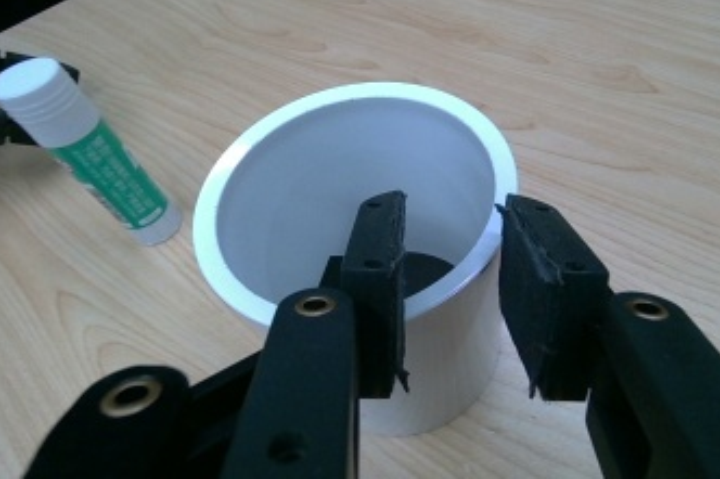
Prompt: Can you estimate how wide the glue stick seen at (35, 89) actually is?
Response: approximately 0.9 inches

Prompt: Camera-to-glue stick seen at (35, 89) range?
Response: approximately 6.8 inches

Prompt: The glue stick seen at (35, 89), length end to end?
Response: approximately 3.8 inches

